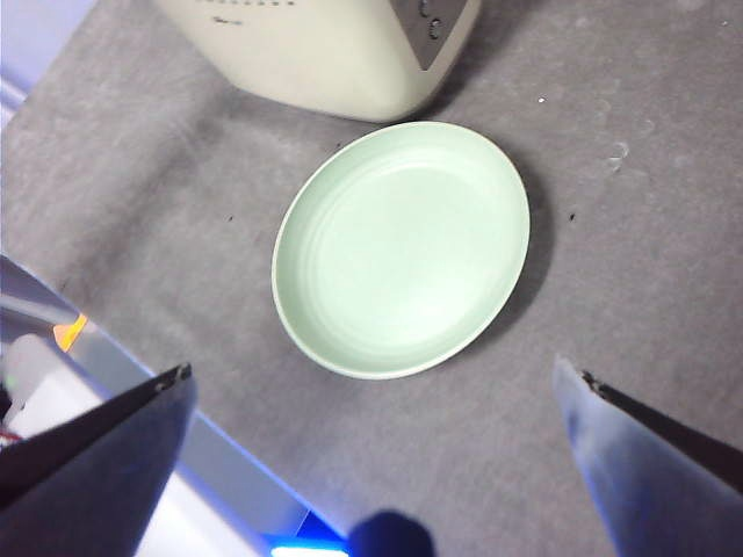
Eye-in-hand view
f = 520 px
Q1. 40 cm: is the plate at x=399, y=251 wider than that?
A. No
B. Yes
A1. A

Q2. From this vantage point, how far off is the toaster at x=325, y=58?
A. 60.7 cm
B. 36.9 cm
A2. B

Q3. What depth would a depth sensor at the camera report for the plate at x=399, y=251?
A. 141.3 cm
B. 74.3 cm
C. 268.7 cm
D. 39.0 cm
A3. D

